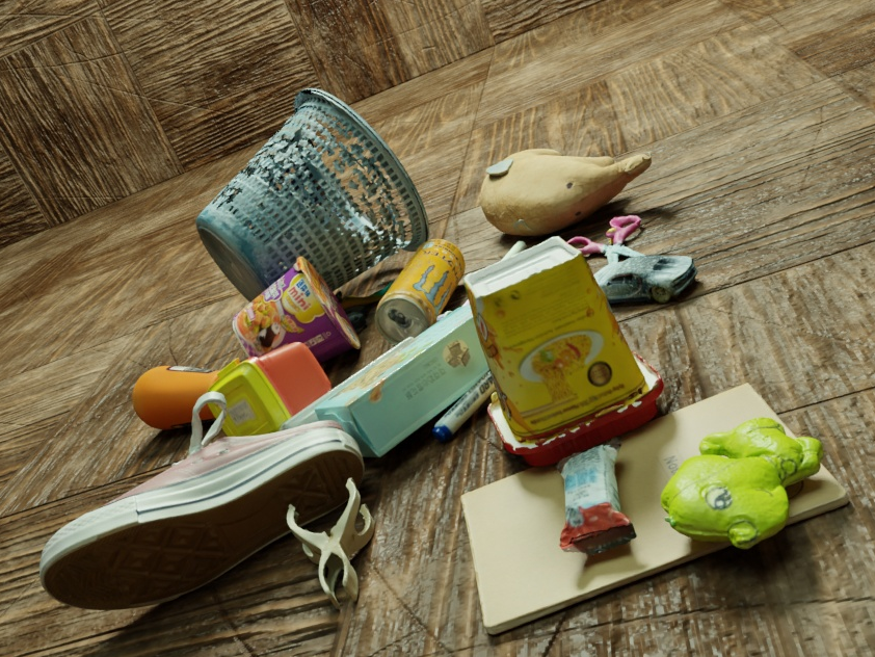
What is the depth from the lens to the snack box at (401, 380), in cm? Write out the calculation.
Edges: (318, 418), (470, 307)
Real span across the line of sight ≈ 15.6 cm
Apparent span = √((470 - 318)² + (418 - 307)²) = 188 px
Focal length ≈ 950 px
Distance = focal length · real span / apparent span = 950 · 15.6 / 188 = 78.8 cm
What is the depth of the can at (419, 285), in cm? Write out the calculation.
Edges: (456, 245), (385, 338)
Real span across the line of sight ≈ 12.1 cm
Apparent span = √((456 - 385)² + (338 - 245)²) = 117 px
Distance = focal length · real span / apparent span = 950 · 12.1 / 117 = 98.2 cm
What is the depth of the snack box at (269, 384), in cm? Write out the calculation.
Edges: (222, 424), (331, 387)
Real span across the line of sight ≈ 10.3 cm
Apparent span = √((331 - 222)² + (424 - 387)²) = 115 px
Distance = focal length · real span / apparent span = 950 · 10.3 / 115 = 85.1 cm
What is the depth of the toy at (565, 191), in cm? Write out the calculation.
Edges: (487, 168), (648, 168)
Real span across the line of sight ≈ 17.9 cm
Apparent span = 648 - 487 = 161 px
Distance = focal length · real span / apparent span = 950 · 17.9 / 161 = 105.6 cm
